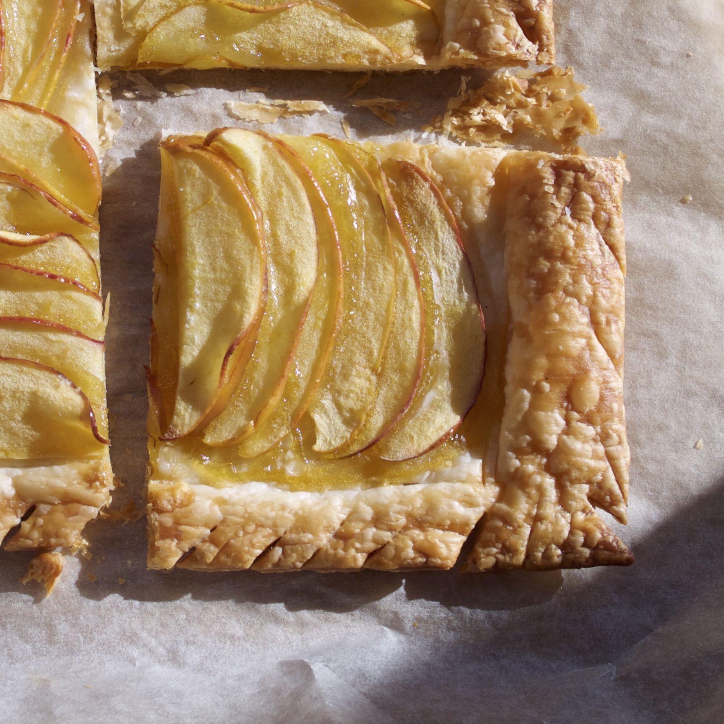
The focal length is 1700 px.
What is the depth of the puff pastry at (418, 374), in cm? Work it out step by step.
Edge pixels: (150, 347), (624, 347)
True span: about 10.7 cm
Span in pixels = 624 - 150 = 474 px
Distance from the camera = focal length * true span / span in pixels = 1700 * 10.7 / 474 = 38.4 cm
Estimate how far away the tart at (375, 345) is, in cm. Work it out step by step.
Edge pixels: (150, 348), (622, 348)
True span: about 10.7 cm
Span in pixels = 622 - 150 = 472 px
Distance from the camera = focal length * true span / span in pixels = 1700 * 10.7 / 472 = 38.5 cm
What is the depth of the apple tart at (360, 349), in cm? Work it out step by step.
Edge pixels: (150, 349), (622, 349)
True span: about 10.7 cm
Span in pixels = 622 - 150 = 472 px
Distance from the camera = focal length * true span / span in pixels = 1700 * 10.7 / 472 = 38.5 cm
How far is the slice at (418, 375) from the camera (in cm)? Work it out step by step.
Edge pixels: (149, 351), (624, 348)
True span: about 10.7 cm
Span in pixels = sqrt((624 - 149)^2 + (351 - 348)^2) = 475 px
Distance from the camera = focal length * true span / span in pixels = 1700 * 10.7 / 475 = 38.3 cm
